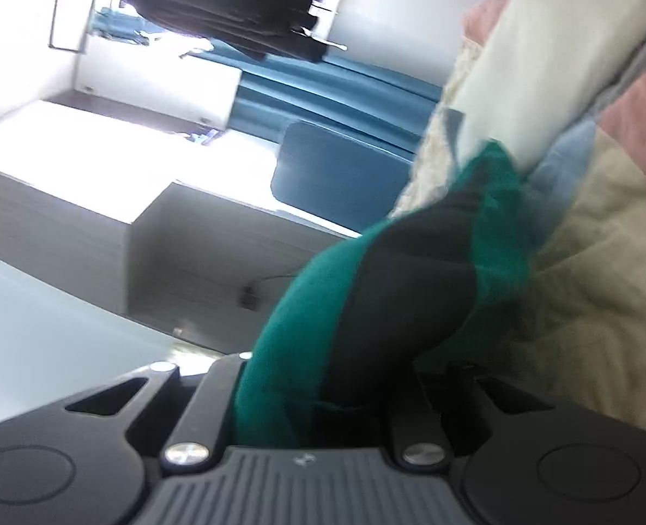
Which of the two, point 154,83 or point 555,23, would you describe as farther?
point 154,83

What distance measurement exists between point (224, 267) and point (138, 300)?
0.425m

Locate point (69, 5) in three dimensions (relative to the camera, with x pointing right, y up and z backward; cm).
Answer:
(-132.5, 134.6, -149.3)

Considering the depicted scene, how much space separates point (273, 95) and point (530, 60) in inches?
79.60

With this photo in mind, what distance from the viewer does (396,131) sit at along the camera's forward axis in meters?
2.176

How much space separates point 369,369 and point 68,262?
1.687 meters

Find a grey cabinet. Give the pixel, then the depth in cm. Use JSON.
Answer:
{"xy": [44, 209], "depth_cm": 127.9}

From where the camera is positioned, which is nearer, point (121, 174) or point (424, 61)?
point (121, 174)

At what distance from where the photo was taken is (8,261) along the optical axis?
1.452 m

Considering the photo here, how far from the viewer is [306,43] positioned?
126.6 centimetres

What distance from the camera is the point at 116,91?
216.6 centimetres

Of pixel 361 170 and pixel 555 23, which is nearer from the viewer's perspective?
pixel 555 23

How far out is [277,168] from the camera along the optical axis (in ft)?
5.212

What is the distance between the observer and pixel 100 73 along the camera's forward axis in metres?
2.101

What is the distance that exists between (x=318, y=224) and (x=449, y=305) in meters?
1.633

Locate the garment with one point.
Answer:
(301,318)

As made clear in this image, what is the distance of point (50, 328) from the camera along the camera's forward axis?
4.651 feet

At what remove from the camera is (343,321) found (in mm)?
80

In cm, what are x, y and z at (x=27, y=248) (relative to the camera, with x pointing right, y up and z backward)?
(-126.5, 5.0, -140.0)
